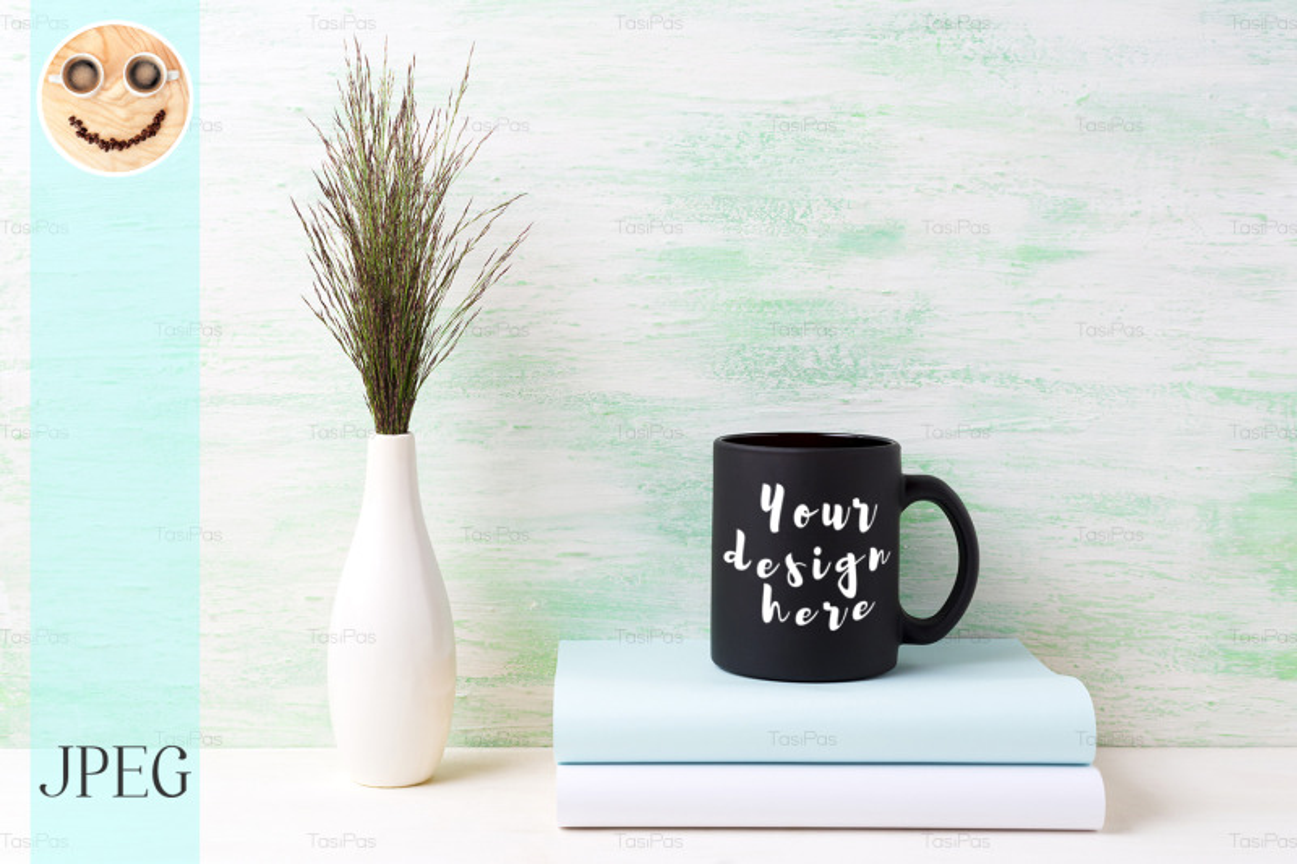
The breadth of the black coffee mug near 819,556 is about 0.11 meters.
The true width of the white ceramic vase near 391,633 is 0.05 meters.
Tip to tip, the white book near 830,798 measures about 0.22 meters.
